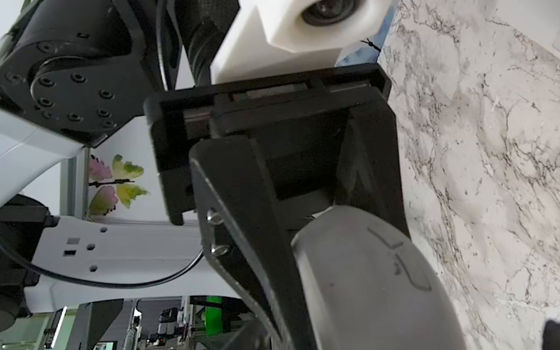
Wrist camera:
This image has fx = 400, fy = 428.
Input: how far the surface at (540, 249) from the surface at (531, 40)
Options: 161 millimetres | 91 millimetres | 284 millimetres
Output: 161 millimetres
Input: Say which is nearer to the lens: the surface at (117, 274) or the surface at (531, 40).
Options: the surface at (531, 40) | the surface at (117, 274)
Output: the surface at (531, 40)
Input: Tell me the distance between the camera and the surface at (308, 141).
Options: 163 millimetres | 302 millimetres
Output: 163 millimetres
Input: How much is the distance from the surface at (476, 119) to the surface at (117, 274)?
Options: 111 millimetres | 354 millimetres | 198 millimetres
Output: 354 millimetres
